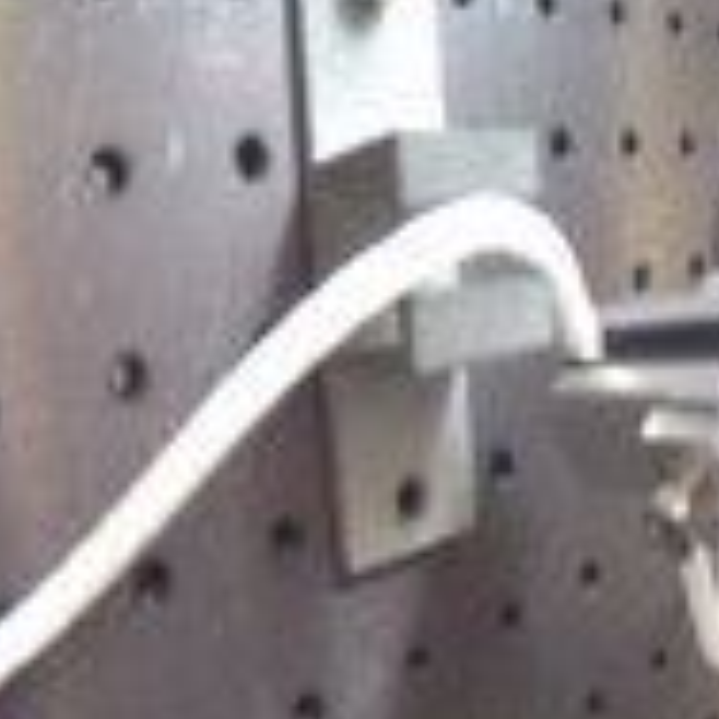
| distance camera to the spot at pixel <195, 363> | 13.0 centimetres |
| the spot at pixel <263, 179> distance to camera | 13.7 centimetres |
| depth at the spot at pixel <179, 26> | 12.8 centimetres |
